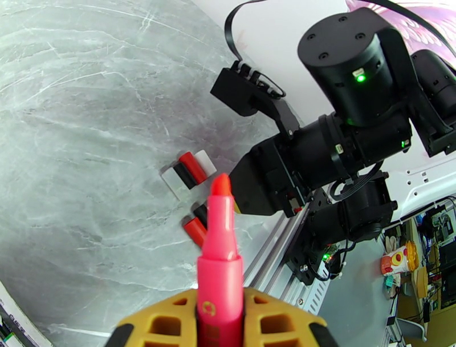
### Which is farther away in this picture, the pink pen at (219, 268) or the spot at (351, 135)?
The spot at (351, 135), by depth.

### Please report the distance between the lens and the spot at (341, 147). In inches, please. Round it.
7 in or so.

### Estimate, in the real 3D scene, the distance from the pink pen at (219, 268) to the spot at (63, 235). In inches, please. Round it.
The distance is about 7 in.

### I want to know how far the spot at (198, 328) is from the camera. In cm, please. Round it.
Looks like 7 cm.

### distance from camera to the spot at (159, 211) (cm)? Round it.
Around 24 cm.

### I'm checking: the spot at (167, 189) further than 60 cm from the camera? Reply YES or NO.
NO

